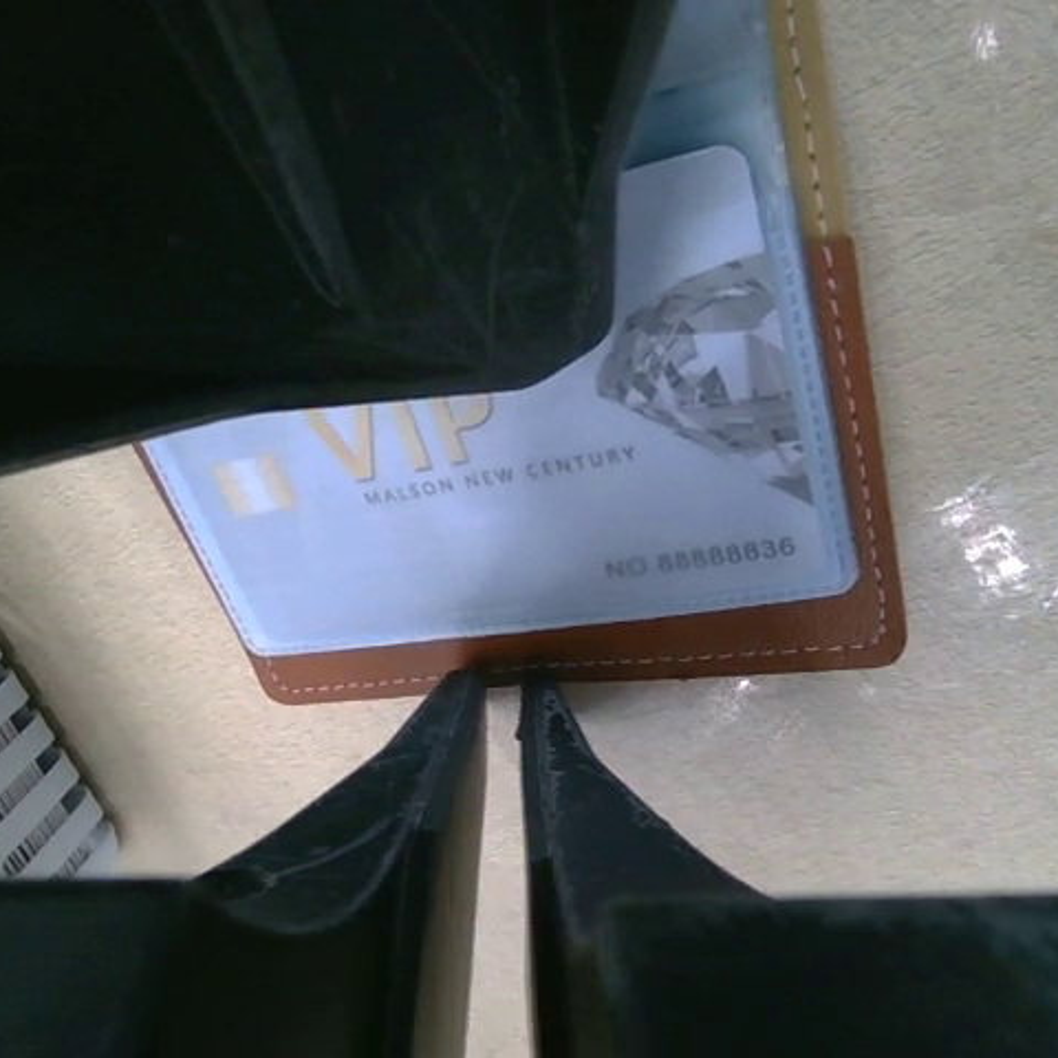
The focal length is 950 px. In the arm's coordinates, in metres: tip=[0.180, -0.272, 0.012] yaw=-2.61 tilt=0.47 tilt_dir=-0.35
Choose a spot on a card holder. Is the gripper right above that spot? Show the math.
Card holder: at (596, 649)
Where the gripper would land: (509, 679)
Offset right in the image: about 0.015 m
Offset up in the image: about 0.012 m
Image right, in the arm's axes = (cos(yaw), sin(yaw)) = (cos(-2.61), sin(-2.61)) = (-0.862, -0.507)
Image up, in the arm's axes = (-sin(yaw), cos(yaw)) = (0.507, -0.862)
Move = offset right * image right + offset up * image up = 0.015 * (-0.862, -0.507) + 0.012 * (0.507, -0.862) = (-0.007, -0.018) m
New position = tip + move = (0.180, -0.272) + (-0.007, -0.018) = (0.173, -0.290) m
Distance to move = sqrt((-0.007)^2 + (-0.018)^2) = 0.019 m
Lined up (within 0.02 m)? 0.019 < 0.02, so yes
